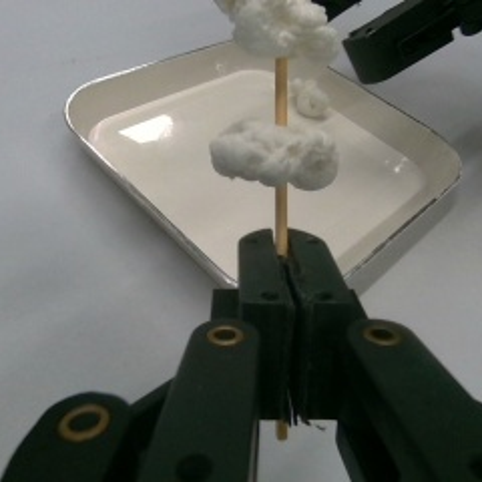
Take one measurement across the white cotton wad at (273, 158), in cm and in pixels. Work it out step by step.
Real span ≈ 1.3 cm
Endpoints: (269, 185), (278, 128)
Apparent span = √((278 - 269)² + (185 - 128)²) = 58 px
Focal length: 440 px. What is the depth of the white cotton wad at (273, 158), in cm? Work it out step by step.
Distance from the camera = focal length · real span / apparent span = 440 · 1.3 / 58 = 9.9 cm
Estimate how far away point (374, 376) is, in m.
0.060
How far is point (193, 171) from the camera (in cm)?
20.3
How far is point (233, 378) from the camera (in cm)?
6.1
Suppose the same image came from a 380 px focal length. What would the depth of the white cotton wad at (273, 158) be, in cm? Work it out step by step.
Distance from the camera = focal length · real span / apparent span = 380 · 1.3 / 58 = 8.5 cm
